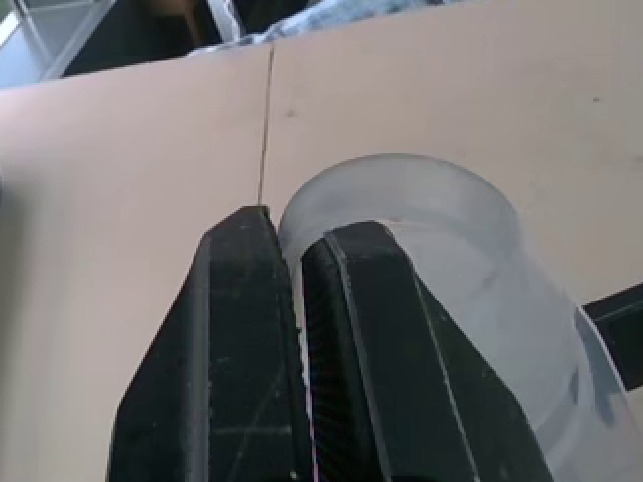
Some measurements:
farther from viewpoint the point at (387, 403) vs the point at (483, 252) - the point at (483, 252)
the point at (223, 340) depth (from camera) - 70mm
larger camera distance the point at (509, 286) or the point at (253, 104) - the point at (253, 104)
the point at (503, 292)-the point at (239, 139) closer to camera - the point at (503, 292)
